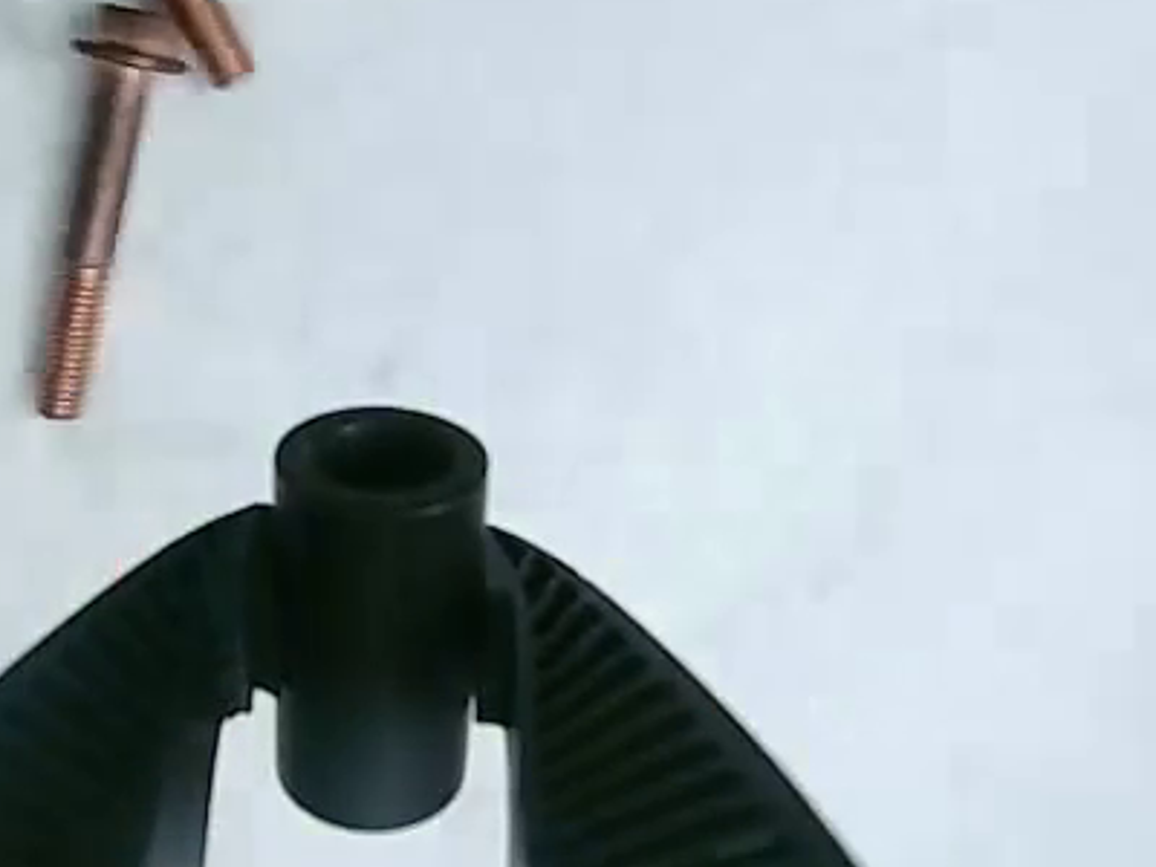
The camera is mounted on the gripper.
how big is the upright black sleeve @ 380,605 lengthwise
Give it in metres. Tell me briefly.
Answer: End to end, the upright black sleeve @ 380,605 spans about 0.043 m.
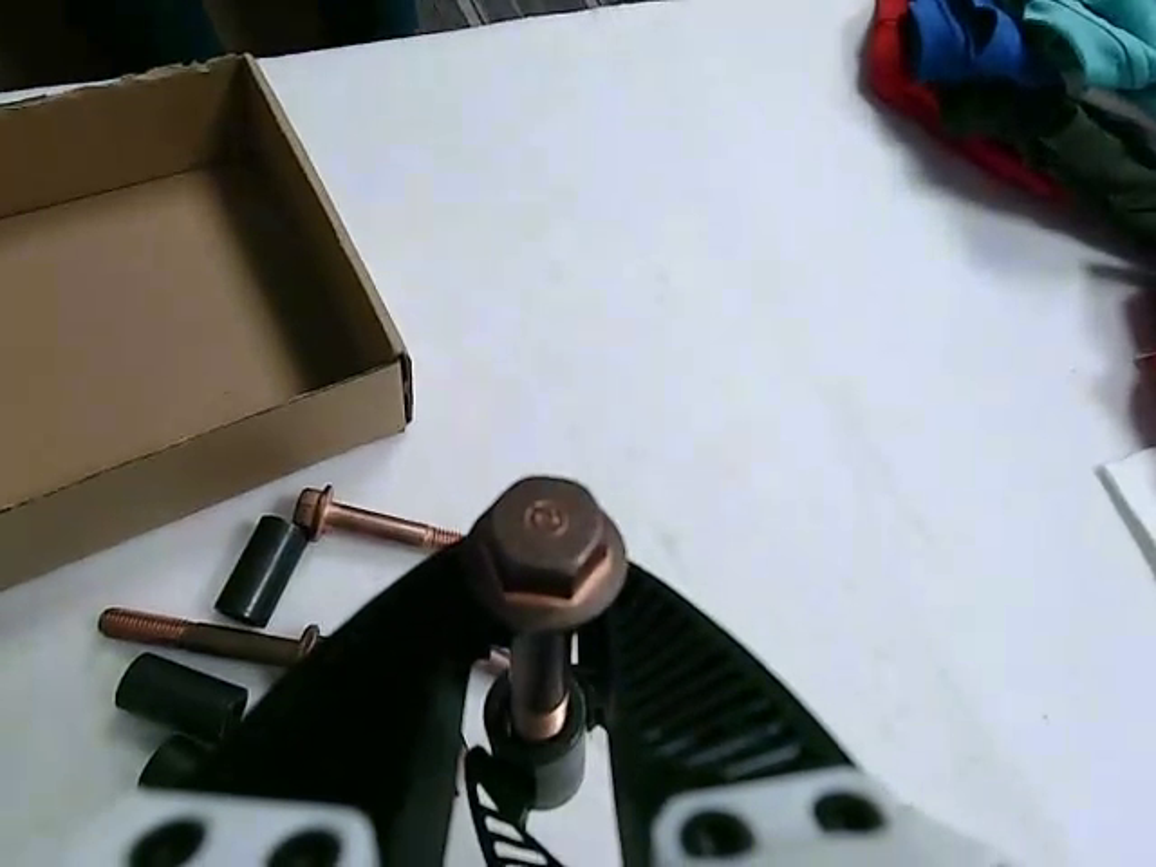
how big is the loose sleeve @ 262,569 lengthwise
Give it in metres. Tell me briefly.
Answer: End to end, the loose sleeve @ 262,569 spans about 0.036 m.
